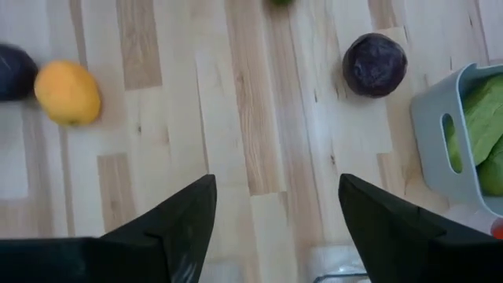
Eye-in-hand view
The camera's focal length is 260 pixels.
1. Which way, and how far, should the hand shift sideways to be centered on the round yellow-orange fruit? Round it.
Seen from the wrist camera, the round yellow-orange fruit is offset from the fingertips by 21 centimetres left.
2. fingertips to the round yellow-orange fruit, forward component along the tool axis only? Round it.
The along-axis distance from the fingertips to the round yellow-orange fruit works out to 17 centimetres.
